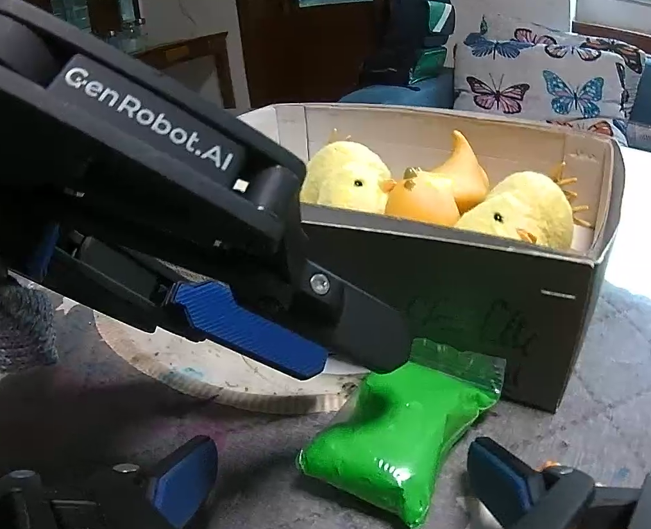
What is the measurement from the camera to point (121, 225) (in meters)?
0.101

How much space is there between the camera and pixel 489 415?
0.582 feet

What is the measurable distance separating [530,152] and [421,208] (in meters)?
0.116

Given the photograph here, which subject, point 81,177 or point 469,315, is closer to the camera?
point 81,177

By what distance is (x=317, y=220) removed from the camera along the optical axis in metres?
0.181

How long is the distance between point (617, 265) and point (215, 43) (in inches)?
99.16

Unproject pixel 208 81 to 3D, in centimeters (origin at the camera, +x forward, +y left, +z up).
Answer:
(254.6, 66.5, 106.6)

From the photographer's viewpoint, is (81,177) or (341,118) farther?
(341,118)

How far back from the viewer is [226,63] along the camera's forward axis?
96.06 inches

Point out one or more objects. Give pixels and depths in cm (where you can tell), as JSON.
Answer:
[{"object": "butterfly-print cushion", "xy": [547, 77], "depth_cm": 136.4}, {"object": "box", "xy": [592, 243]}]

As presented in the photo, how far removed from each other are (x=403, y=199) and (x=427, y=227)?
0.091m

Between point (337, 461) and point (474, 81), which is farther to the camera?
point (474, 81)

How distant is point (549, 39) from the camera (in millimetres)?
1404

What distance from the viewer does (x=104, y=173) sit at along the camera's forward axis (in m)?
0.081

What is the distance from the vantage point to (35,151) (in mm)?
77

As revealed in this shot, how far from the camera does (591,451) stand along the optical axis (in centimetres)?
15.3

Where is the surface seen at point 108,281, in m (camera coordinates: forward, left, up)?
(0.145, 0.071, -0.004)

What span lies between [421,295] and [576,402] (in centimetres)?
8.4
